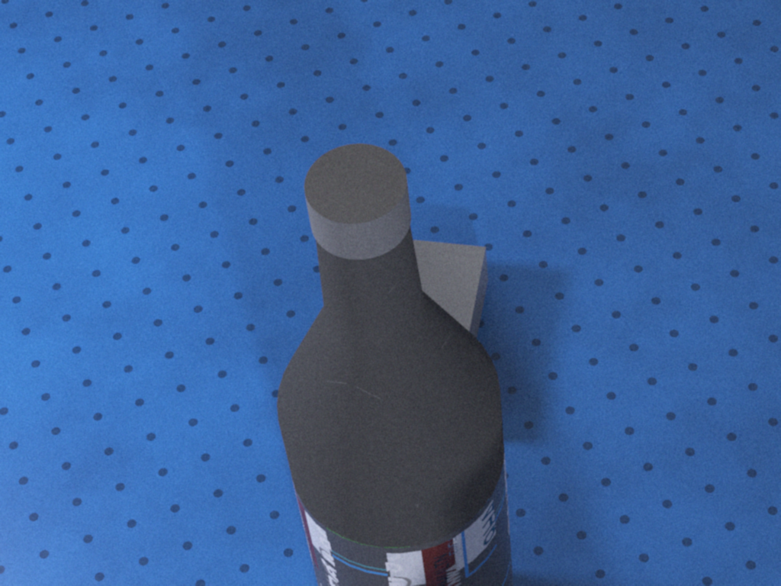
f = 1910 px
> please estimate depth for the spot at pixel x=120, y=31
About 1017 mm
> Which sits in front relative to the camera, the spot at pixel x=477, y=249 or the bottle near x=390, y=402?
The bottle near x=390, y=402
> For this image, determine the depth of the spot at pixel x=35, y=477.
About 858 mm
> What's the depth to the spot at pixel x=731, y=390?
About 855 mm
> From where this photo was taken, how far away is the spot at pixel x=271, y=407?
About 869 mm
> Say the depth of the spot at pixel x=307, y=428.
About 625 mm
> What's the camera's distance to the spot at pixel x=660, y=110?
About 954 mm
